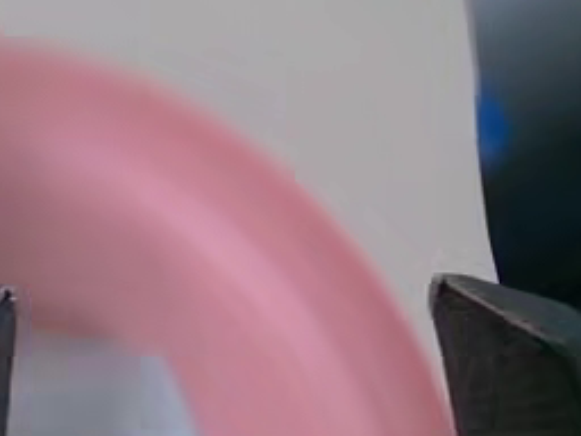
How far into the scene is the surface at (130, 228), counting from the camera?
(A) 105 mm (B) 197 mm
B
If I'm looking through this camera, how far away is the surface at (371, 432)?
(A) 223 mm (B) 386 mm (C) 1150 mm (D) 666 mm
A
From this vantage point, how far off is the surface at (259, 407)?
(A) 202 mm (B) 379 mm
A
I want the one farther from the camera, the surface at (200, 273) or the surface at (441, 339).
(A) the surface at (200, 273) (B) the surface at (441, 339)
A
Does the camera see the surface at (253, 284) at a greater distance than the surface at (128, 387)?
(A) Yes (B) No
A
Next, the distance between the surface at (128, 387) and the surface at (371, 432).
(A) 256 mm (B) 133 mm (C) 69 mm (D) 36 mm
C
